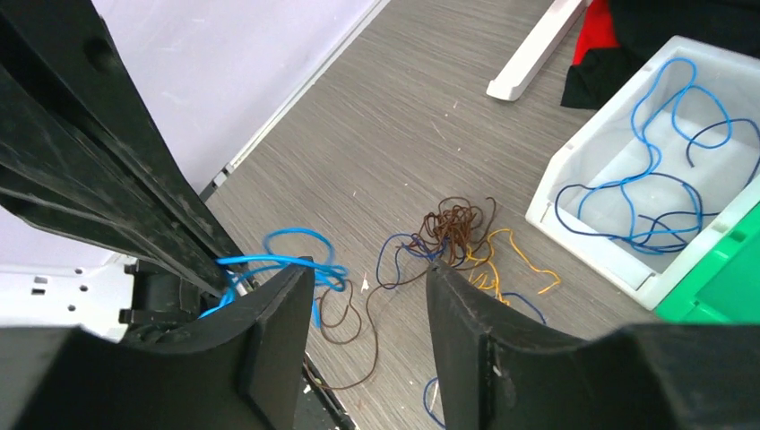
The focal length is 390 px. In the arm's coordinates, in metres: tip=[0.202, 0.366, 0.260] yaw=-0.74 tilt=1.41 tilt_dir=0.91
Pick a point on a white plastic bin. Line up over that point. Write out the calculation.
White plastic bin: pixel (602, 156)
Going straight down, the gripper lands at: (489, 365)
Gap right in the image ~ 0.132 m
Gap up in the image ~ 0.162 m
Image right, in the arm's axes = (cos(yaw), sin(yaw)) = (cos(-0.74), sin(-0.74)) = (0.738, -0.674)
Image up, in the arm's axes = (-sin(yaw), cos(yaw)) = (0.674, 0.738)
Move = gap right * image right + gap up * image up = 0.132 * (0.738, -0.674) + 0.162 * (0.674, 0.738) = (0.207, 0.031) m
New position = tip + move = (0.202, 0.366) + (0.207, 0.031) = (0.409, 0.397) m
Length of the move = sqrt(0.207**2 + 0.031**2) = 0.209 m
Lined up before moving (within 0.02 m)? 0.209 >= 0.02, so no
